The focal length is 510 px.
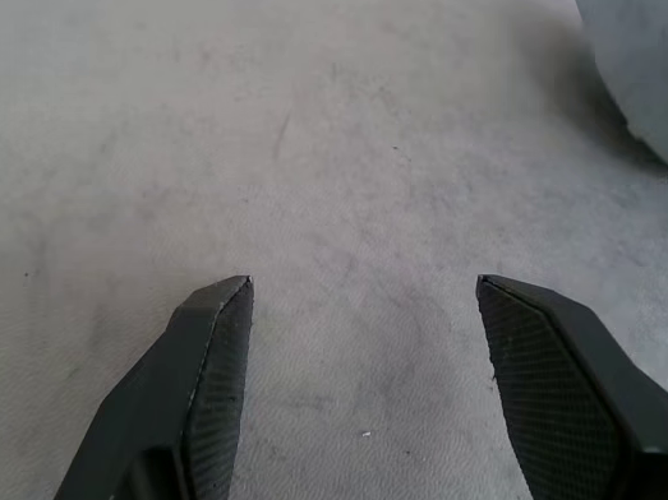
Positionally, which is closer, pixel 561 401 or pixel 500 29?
pixel 561 401

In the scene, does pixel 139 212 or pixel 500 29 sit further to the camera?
pixel 500 29

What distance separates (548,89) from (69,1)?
157 mm

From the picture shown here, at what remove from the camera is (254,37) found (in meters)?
0.15

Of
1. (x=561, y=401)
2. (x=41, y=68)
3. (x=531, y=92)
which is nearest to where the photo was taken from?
(x=561, y=401)

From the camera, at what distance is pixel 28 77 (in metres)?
0.12

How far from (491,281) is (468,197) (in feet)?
0.13

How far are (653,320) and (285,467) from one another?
11.2 centimetres

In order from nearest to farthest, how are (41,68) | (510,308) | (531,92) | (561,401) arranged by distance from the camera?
(561,401) → (510,308) → (41,68) → (531,92)

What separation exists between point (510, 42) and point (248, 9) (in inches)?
3.92

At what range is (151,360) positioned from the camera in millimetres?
79

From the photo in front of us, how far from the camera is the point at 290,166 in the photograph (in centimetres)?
13.0

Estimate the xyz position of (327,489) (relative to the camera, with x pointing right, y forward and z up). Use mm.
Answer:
(-1, 92, -44)

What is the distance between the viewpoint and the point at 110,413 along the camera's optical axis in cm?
7.0

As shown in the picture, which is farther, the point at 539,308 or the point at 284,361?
the point at 284,361

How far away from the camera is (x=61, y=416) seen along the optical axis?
84 mm

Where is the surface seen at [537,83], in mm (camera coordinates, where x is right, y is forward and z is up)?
(73, 183, 60)

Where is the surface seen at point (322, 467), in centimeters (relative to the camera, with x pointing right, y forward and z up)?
(-0.2, 9.4, -4.1)

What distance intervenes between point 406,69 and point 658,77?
7.4 centimetres

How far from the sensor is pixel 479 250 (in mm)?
136

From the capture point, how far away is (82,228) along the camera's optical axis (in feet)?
0.34

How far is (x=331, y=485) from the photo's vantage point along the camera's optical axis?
0.304ft
